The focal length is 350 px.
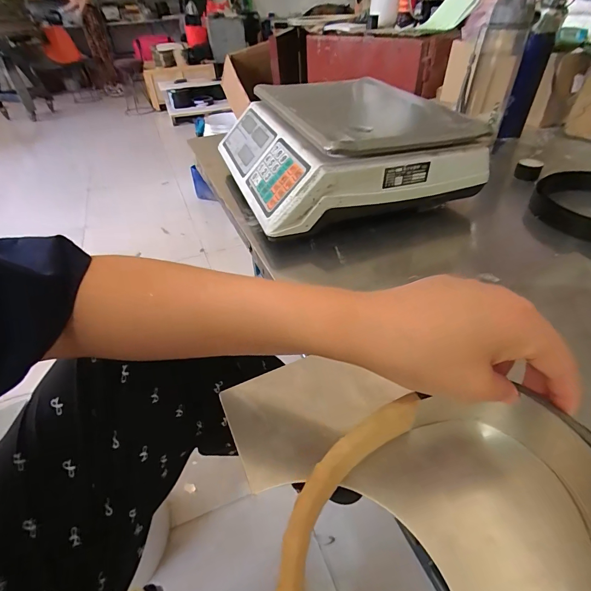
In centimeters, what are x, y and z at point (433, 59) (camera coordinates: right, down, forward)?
(37.5, -64.1, 95.8)

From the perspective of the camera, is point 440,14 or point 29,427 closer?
point 29,427

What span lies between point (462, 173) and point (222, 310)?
0.398 meters

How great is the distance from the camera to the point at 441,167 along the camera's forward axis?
1.485 ft

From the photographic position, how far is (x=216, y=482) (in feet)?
3.111

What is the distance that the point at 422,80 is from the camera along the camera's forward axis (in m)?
0.999

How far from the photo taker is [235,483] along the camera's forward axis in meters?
0.945

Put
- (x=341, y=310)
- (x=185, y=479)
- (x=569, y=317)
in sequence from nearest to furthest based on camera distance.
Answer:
(x=341, y=310)
(x=569, y=317)
(x=185, y=479)

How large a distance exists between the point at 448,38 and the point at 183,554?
1.444 meters

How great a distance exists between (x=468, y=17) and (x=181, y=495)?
1.456 m

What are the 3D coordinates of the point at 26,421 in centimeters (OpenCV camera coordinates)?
(-25.3, 11.8, 33.1)

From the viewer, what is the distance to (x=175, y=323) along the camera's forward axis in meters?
0.234

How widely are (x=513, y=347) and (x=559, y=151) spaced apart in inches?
29.07

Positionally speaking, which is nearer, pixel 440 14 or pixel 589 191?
pixel 589 191

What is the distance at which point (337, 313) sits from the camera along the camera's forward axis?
0.627 feet

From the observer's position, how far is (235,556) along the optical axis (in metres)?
0.830

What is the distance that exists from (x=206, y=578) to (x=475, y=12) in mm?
1527

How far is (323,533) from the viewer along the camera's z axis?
2.769ft

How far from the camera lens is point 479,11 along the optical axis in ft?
2.949

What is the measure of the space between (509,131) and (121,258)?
2.640ft

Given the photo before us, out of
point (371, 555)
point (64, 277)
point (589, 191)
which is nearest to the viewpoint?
point (64, 277)

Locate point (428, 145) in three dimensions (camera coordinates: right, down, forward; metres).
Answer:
(0.161, -0.181, 0.426)
